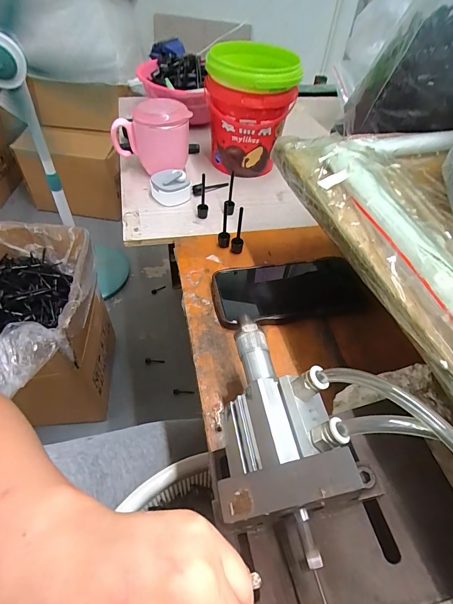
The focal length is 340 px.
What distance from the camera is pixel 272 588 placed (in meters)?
0.200

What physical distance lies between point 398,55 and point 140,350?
3.348ft

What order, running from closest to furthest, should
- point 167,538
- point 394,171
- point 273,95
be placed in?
1. point 167,538
2. point 394,171
3. point 273,95

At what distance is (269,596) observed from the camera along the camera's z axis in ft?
0.649

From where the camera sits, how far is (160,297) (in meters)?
1.310

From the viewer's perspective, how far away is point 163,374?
108.0 centimetres

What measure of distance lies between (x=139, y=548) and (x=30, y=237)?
2.916ft

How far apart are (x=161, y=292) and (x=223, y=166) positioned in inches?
32.57

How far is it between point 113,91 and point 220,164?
89.3 cm

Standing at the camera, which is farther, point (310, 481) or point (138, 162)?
point (138, 162)

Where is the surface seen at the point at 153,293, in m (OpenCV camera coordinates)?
(-0.287, -0.034, 1.313)

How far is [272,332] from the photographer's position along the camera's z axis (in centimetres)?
35.0

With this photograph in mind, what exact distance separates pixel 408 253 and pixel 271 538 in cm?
20.2

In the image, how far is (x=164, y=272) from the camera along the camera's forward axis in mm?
1368

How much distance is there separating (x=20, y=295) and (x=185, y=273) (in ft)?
1.999

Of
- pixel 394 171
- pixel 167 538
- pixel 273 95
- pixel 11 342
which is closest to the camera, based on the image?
pixel 167 538

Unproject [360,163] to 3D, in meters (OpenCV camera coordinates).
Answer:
(0.113, -0.117, 0.283)

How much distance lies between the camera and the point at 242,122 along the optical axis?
0.477 m

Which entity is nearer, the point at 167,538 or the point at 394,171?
the point at 167,538

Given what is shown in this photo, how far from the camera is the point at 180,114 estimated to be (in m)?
0.468

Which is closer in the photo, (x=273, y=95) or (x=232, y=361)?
(x=232, y=361)

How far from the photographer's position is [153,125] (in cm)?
46.0

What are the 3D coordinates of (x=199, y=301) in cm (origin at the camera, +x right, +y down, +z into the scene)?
(-3.0, -0.1, 37.1)
